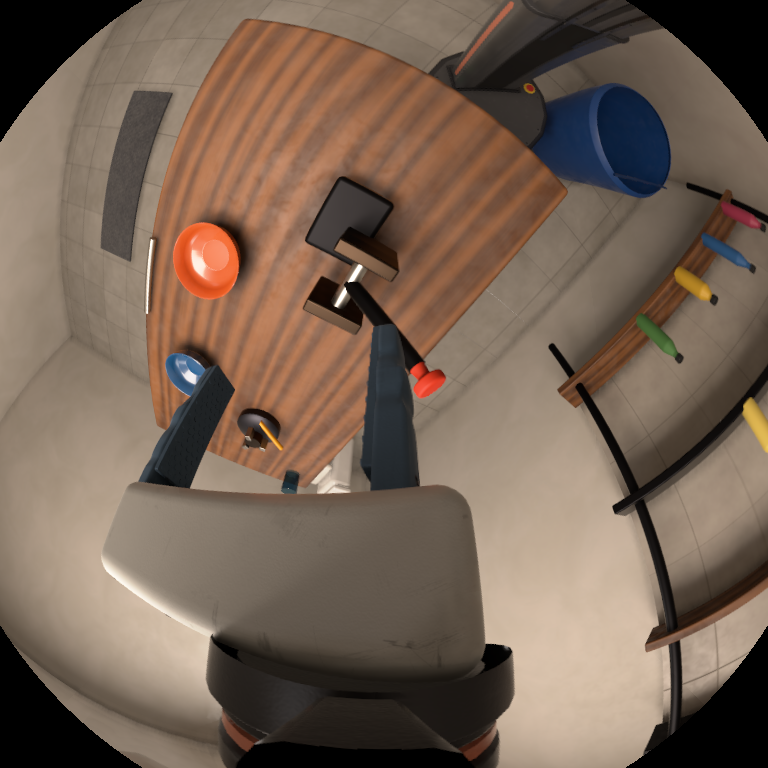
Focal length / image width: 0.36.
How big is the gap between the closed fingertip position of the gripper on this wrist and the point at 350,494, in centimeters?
9.0

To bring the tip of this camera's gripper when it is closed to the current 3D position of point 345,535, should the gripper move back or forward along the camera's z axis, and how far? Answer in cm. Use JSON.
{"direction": "back", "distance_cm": 8.7}

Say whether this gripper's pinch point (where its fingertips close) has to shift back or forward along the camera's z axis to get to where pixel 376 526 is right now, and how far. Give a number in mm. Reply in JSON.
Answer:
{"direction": "back", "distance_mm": 87}

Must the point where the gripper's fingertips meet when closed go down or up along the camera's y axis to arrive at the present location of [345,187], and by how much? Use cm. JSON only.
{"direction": "up", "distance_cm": 30.0}

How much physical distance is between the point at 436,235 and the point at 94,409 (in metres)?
2.713

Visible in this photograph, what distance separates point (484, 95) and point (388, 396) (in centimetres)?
120.3

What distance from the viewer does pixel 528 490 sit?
1.074m

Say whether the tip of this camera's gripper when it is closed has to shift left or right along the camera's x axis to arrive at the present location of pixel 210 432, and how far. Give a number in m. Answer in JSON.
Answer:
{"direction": "left", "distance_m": 0.092}

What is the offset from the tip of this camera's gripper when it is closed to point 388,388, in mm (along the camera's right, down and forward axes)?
(5, 21, -42)

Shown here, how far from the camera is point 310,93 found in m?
0.266

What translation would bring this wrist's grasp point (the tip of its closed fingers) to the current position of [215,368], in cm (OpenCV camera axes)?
(-9.7, 1.0, 0.6)

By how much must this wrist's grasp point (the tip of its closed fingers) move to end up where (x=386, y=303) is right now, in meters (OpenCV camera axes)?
(0.009, -0.151, 0.428)

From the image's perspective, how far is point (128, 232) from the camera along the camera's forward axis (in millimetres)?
970

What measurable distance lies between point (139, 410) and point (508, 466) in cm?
273.9

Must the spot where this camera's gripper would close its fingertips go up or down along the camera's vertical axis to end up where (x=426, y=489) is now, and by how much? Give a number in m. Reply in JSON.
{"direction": "down", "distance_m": 0.042}

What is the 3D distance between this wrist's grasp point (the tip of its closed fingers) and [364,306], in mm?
264

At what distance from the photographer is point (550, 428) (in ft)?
3.643

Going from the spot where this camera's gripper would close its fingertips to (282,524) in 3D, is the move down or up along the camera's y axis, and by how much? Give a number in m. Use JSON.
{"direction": "down", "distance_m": 0.051}

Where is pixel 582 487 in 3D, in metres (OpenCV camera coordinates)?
(0.797, 0.416, 0.841)

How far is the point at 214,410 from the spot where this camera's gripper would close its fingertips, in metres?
0.100
